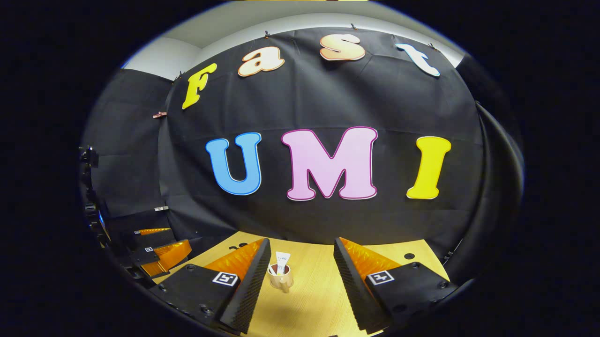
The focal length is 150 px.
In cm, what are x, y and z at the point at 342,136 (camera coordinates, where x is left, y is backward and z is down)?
(-15.1, -51.9, -14.7)

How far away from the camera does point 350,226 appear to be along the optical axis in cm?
61.9

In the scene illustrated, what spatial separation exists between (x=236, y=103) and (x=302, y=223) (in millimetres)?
716

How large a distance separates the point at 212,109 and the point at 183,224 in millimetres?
850

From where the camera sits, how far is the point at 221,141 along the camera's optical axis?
2.013ft

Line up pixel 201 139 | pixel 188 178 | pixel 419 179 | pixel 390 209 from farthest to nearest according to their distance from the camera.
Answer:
pixel 188 178, pixel 201 139, pixel 390 209, pixel 419 179

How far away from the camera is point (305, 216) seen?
650 mm

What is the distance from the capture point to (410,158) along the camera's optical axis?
475mm

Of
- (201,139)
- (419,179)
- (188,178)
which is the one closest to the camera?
(419,179)

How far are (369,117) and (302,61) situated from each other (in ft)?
1.323

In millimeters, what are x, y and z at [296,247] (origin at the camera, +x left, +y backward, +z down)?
(27, -719, 464)

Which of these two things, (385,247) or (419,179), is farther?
(385,247)

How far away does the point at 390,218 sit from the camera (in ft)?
1.837

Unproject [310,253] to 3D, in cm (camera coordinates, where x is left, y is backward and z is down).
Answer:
(-4.6, -65.5, 46.7)

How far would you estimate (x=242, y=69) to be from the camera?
535 millimetres

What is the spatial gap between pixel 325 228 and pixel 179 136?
935 millimetres

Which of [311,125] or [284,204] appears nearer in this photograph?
[311,125]

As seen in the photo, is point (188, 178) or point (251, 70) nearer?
point (251, 70)

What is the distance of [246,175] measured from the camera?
2.087ft

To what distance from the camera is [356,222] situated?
603 mm

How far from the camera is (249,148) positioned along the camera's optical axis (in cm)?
59.3

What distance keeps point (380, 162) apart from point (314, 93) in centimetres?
39.1

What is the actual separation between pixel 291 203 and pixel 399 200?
0.468 m
